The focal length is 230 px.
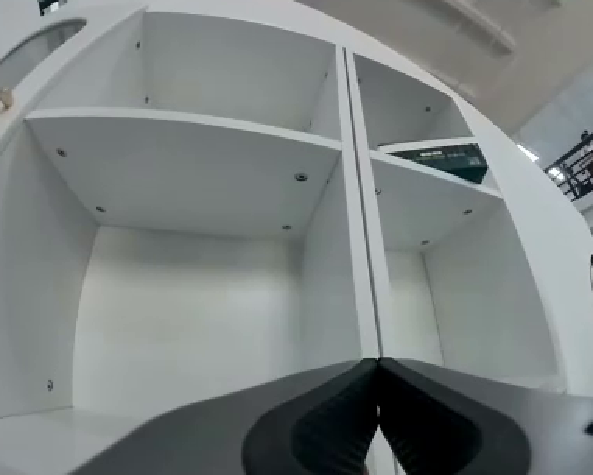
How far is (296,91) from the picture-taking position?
498mm

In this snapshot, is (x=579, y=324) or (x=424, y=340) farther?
(x=579, y=324)

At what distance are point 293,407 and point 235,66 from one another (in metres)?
0.580

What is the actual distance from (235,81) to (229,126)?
1.151ft

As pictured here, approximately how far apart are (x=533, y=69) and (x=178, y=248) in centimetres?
625.5

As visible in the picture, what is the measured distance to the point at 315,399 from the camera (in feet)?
0.229

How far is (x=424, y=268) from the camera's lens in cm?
47.6

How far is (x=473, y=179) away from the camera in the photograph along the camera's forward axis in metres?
0.278

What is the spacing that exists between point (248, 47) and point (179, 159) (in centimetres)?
31.8

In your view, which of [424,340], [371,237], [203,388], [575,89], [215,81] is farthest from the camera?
[575,89]

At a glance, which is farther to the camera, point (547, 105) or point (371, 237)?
point (547, 105)

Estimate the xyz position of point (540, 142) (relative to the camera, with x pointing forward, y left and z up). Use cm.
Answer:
(319.3, -520.5, 232.4)

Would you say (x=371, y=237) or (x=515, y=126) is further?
(x=515, y=126)

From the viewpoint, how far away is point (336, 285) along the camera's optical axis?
0.227 metres

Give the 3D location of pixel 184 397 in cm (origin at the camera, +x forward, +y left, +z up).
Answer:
(31.9, 18.2, -23.0)

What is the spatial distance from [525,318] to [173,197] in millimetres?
540

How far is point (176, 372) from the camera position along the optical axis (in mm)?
333

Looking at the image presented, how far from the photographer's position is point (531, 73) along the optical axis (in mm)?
2647

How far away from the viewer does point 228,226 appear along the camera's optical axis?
411 millimetres

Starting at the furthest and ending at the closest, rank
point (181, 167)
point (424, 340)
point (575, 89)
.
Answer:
point (575, 89) > point (424, 340) > point (181, 167)

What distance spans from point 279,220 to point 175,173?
16.3 cm

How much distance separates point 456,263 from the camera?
382 mm

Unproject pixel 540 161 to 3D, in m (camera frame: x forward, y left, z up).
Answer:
(3.327, -5.341, 1.917)
